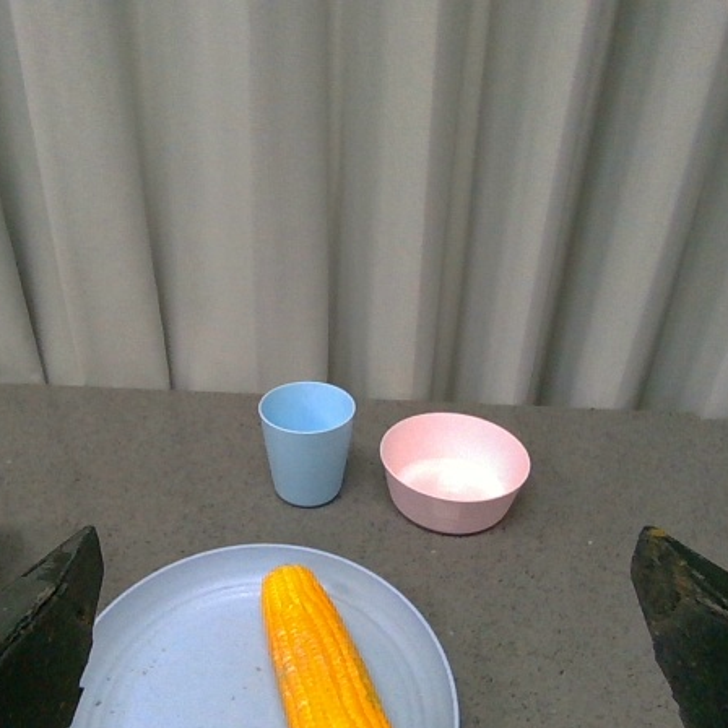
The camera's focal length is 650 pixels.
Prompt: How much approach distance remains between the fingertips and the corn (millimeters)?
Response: 146

